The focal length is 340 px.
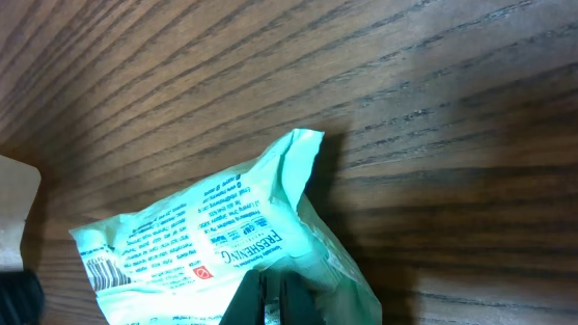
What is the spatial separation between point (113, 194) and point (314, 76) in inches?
4.51

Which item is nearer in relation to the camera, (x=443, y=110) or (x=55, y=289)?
(x=443, y=110)

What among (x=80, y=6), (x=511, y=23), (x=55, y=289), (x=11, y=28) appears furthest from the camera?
(x=55, y=289)

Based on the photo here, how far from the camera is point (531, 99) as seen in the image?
3.04 inches

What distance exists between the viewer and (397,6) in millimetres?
87

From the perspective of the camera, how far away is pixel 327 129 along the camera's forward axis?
0.102 m

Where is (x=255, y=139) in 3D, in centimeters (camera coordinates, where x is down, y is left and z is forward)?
(-0.8, 1.1, 11.4)

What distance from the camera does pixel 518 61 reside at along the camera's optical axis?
0.253ft

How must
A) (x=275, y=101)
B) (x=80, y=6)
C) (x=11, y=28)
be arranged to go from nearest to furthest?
(x=275, y=101) < (x=80, y=6) < (x=11, y=28)

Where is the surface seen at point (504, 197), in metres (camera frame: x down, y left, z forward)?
(0.009, -0.053, 0.083)

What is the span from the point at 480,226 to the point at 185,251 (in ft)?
0.269

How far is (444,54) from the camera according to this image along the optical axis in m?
0.084

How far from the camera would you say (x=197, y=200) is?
97 millimetres

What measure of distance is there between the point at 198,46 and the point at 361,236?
85 millimetres

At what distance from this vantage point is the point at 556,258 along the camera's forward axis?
8.1 centimetres

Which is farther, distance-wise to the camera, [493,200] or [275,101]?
[275,101]

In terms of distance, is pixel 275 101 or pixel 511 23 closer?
pixel 511 23

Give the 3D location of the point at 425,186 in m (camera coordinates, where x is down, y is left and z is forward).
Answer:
(0.006, -0.037, 0.092)

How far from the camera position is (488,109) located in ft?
0.267

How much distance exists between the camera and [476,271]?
89 mm

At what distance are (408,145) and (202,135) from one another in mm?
72

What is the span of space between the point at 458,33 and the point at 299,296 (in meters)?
0.073

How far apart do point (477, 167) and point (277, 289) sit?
6.1cm
